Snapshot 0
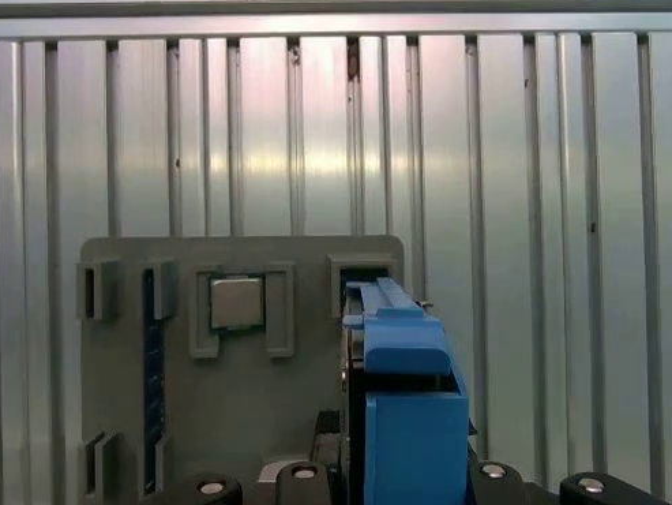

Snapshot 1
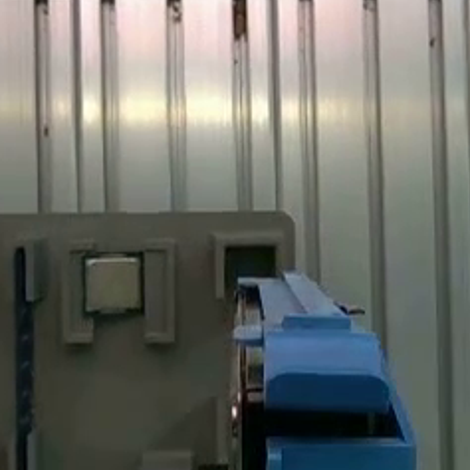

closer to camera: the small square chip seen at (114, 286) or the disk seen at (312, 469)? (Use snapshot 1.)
disk
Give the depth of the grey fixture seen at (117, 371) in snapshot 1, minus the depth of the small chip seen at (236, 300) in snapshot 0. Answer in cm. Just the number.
12.5
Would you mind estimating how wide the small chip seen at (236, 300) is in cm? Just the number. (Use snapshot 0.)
3.3
